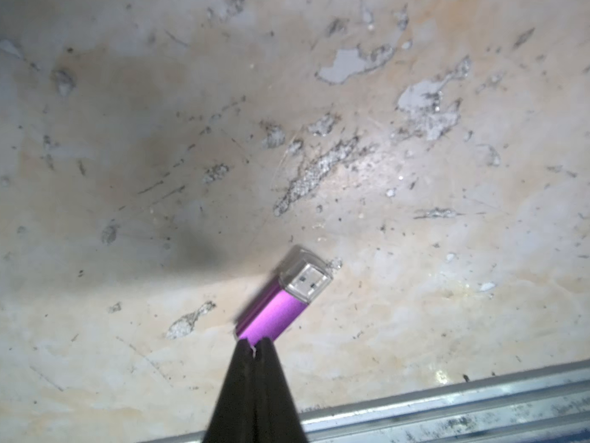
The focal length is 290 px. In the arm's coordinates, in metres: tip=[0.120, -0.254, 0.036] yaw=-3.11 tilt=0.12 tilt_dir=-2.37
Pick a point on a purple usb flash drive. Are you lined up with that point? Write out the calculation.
Purple usb flash drive: pixel (301, 279)
Going straight down, the gripper lands at: (259, 287)
Offset right in the picture ≈ 0.018 m
Offset up in the picture ≈ 0.005 m
Picture right, in the arm's axes = (cos(yaw), sin(yaw)) = (cos(-3.11), sin(-3.11)) = (-1.000, -0.032)
Picture up, in the arm's axes = (-sin(yaw), cos(yaw)) = (0.032, -1.000)
Move = offset right * picture right + offset up * picture up = 0.018 * (-1.000, -0.032) + 0.005 * (0.032, -1.000) = (-0.018, -0.006) m
New position = tip + move = (0.120, -0.254) + (-0.018, -0.006) = (0.102, -0.260) m
Distance to move = sqrt((-0.018)^2 + (-0.006)^2) = 0.019 m
Lined up (within 0.02 m)? 0.019 < 0.02, so yes
